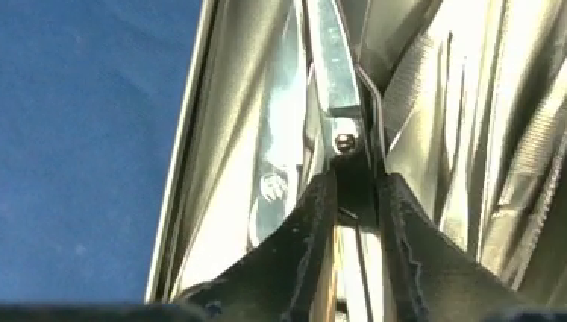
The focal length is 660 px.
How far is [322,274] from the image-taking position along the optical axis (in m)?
0.09

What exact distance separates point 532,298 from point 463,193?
0.03 m

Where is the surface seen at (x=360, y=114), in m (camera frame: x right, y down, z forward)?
(0.017, -0.010, 0.139)

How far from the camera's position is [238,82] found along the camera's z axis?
5.75 inches

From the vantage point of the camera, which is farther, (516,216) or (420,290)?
(516,216)

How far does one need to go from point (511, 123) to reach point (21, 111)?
0.11 m

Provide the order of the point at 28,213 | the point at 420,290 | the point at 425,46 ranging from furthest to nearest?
the point at 28,213 > the point at 425,46 > the point at 420,290

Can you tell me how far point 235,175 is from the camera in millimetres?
155

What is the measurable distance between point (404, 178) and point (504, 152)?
2.4 centimetres

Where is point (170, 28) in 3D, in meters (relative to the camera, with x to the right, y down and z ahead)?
(-0.024, -0.029, 0.143)

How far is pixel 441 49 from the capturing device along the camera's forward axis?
137 mm

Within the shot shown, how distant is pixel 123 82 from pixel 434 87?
6.8 cm

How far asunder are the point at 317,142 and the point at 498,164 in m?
0.04

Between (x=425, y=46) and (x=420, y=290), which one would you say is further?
(x=425, y=46)

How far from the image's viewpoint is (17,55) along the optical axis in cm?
14.7

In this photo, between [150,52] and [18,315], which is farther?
[150,52]

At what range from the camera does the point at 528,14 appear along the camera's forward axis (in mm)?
133

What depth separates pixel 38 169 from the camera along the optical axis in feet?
0.52

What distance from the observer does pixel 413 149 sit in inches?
5.74

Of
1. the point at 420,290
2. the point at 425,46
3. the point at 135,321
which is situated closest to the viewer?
the point at 135,321

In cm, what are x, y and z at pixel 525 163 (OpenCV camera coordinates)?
(5.6, 0.1, 14.6)

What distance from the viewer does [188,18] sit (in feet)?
0.47
